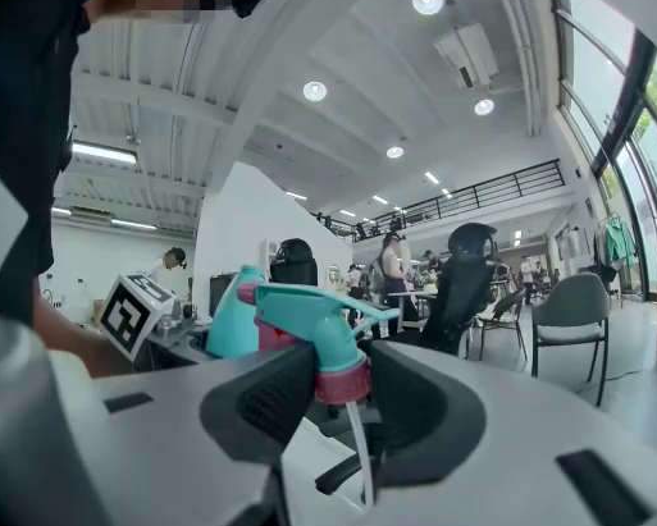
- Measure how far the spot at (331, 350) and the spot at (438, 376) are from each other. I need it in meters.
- 0.058 meters.
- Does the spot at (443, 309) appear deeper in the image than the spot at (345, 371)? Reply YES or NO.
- YES.
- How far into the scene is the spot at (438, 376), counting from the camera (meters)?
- 0.063 meters.
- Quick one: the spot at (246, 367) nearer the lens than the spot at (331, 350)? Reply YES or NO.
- YES.
